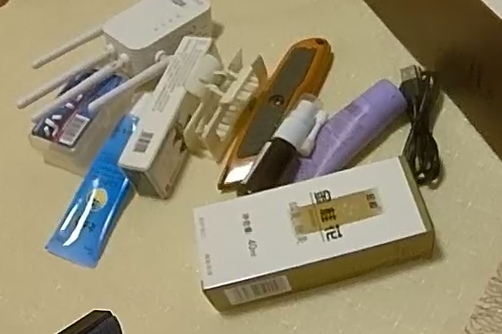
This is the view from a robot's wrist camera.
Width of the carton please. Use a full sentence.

The carton measures 7.0 cm across.

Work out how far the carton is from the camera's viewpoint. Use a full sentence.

Along the camera's viewing axis, the carton is 39.3 cm out.

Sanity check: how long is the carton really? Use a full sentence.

In real life, the carton is about 14.6 cm long.

